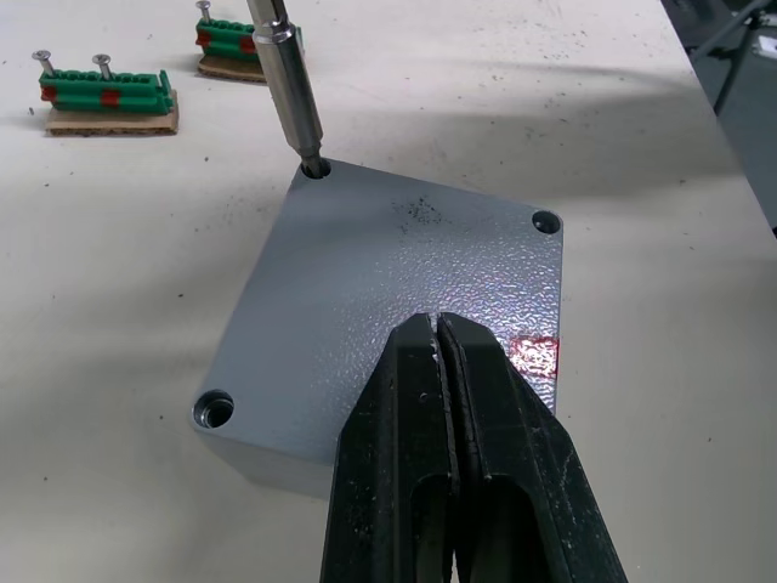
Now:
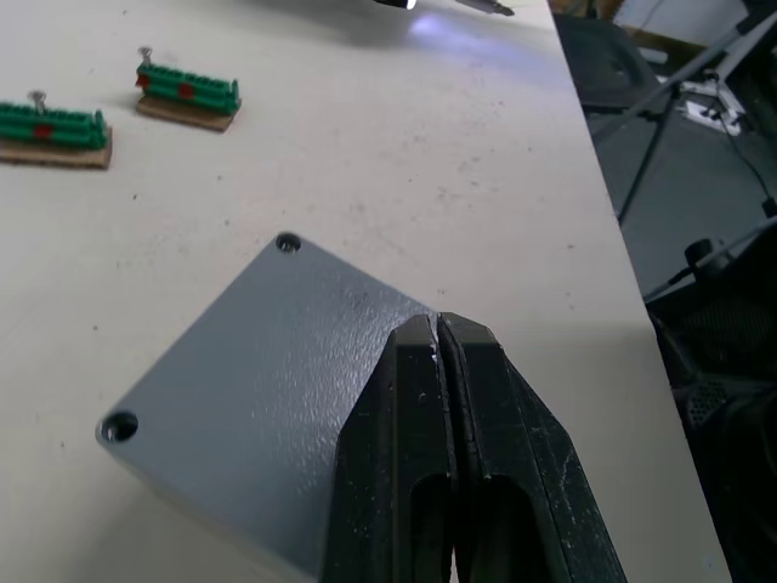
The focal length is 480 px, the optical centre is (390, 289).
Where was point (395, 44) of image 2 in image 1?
out of view
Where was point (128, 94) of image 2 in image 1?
[188, 55]
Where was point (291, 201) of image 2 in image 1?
[368, 152]
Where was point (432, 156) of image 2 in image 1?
[514, 94]
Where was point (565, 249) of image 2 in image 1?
[676, 185]
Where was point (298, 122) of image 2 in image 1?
[365, 70]
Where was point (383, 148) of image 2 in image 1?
[459, 90]
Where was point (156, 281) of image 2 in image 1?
[236, 243]
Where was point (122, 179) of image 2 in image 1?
[191, 142]
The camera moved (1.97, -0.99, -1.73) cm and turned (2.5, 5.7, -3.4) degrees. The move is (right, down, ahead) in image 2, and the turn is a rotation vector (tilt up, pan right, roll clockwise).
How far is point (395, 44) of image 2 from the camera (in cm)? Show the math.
Same point in image 1: out of view, so can't triangulate
Estimated depth ≈ 32.1 cm
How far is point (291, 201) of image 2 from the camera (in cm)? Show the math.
Same point in image 1: (368, 152)
Lens distortion: small
Without the rotation = (368, 152) rotated by (-2.5, -5.7, 3.4) degrees = (328, 171)
Disparity in x = 328 - 291 = 37 px
Pixels from centre = 328 - 390 = -62 px
Depth = (focal length × move right - pixels from centre × move ahead) / disparity = (480 × 1.97 - (-62) × (-1.73)) / 37 = (945.6 - 107.26) / 37 = 838.34 / 37 = 22.7 cm
